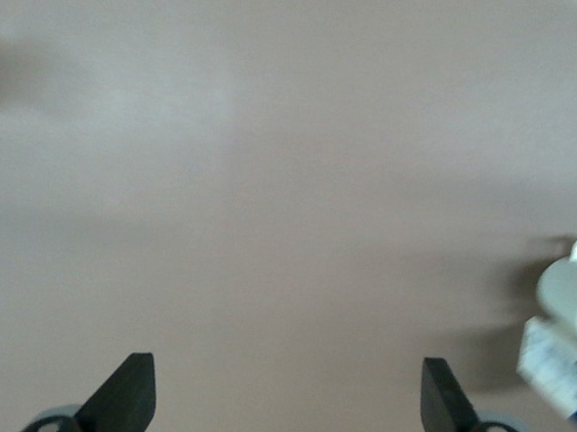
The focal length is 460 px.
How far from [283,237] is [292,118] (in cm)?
14.3

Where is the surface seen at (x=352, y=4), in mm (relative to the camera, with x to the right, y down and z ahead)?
(74, -243, 512)

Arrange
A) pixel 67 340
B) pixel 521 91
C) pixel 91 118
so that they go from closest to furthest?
1. pixel 521 91
2. pixel 91 118
3. pixel 67 340

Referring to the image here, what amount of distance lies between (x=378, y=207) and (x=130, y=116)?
1.039 feet

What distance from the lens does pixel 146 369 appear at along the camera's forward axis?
148 millimetres

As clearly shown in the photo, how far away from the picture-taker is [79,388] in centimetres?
61.2

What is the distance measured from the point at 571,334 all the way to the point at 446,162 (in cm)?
24.3

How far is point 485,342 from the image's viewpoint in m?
0.57

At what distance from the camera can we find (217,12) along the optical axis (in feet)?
1.72

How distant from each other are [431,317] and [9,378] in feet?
1.82

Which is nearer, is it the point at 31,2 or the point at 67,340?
the point at 31,2

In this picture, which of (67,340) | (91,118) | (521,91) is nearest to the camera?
(521,91)

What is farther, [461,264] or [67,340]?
[67,340]

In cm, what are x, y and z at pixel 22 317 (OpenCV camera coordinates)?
(-33.9, 13.0, 60.0)

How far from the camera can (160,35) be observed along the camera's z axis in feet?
1.74

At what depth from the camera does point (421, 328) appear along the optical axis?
1.874ft

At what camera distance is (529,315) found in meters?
0.56

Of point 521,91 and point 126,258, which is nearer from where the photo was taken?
point 521,91

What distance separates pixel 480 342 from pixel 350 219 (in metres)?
0.23

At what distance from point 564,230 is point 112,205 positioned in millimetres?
559

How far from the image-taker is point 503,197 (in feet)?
1.76

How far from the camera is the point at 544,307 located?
55.6cm

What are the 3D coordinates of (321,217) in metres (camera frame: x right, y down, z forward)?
(0.041, 0.001, 0.555)
